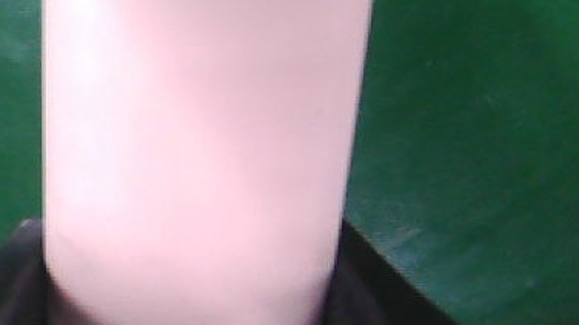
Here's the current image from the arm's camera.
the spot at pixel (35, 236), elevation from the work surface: 143 millimeters.
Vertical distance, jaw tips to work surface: 136 millimeters.
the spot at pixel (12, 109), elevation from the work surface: 0 millimeters.
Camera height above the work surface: 247 millimeters.
